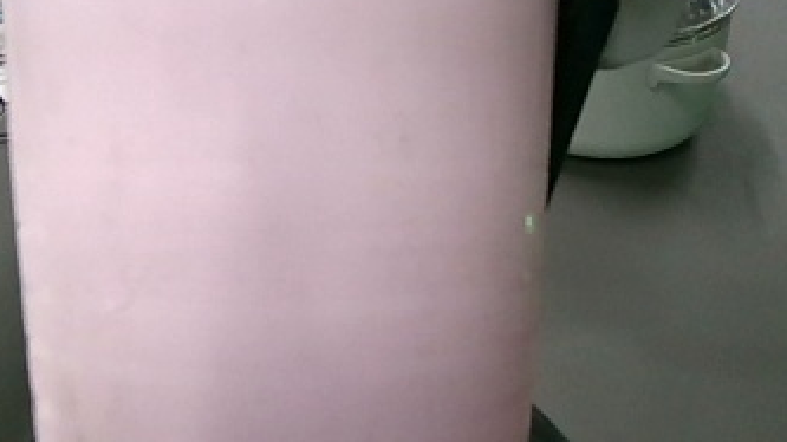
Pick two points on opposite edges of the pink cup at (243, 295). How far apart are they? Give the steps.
Physical size ≈ 7.4 cm
Opposite edges: (24, 295), (537, 295)
Apparent size = 537 − 24 = 513 px
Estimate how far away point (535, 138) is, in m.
0.134
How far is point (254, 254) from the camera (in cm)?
11.9
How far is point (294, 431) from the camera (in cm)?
12.2
